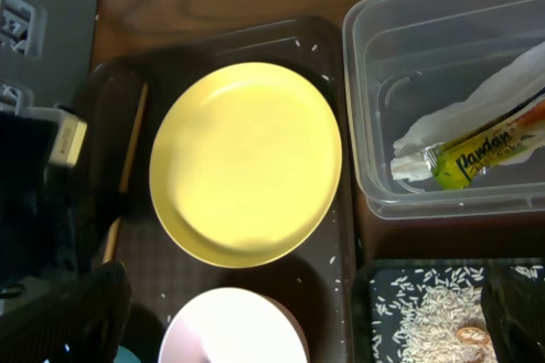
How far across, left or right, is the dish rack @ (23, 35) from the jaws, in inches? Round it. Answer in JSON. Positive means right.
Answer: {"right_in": -11}
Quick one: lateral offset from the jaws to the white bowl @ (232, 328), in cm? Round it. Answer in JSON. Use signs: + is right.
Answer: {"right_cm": -6}
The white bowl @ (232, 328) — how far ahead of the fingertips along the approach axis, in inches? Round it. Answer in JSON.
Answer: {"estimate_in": 6}
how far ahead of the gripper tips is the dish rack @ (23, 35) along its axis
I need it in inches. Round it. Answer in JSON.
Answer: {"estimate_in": 12}
